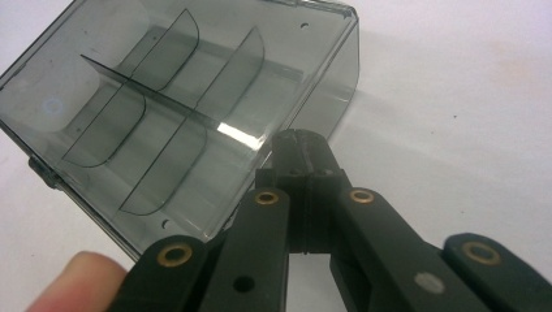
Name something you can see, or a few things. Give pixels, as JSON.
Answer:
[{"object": "smoky clear plastic compartment box", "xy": [162, 117]}]

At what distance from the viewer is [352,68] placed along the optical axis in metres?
0.137

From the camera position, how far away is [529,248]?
0.340 ft

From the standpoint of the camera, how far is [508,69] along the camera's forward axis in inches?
5.23

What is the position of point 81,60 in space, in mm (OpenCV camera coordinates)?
(-137, -67, 198)

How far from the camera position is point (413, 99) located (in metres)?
0.141

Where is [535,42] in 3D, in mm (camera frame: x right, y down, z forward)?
(124, -54, 135)

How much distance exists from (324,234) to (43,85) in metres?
0.209

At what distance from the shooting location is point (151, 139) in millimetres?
180

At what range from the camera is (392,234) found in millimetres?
60

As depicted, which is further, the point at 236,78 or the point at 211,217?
the point at 236,78

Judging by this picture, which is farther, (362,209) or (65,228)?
(65,228)

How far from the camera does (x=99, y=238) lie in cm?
16.1

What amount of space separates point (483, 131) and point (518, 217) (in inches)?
1.51

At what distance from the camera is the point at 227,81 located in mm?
181

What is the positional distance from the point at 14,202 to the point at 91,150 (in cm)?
6.5

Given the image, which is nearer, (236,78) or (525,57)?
(525,57)

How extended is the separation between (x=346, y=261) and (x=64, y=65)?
0.721 ft
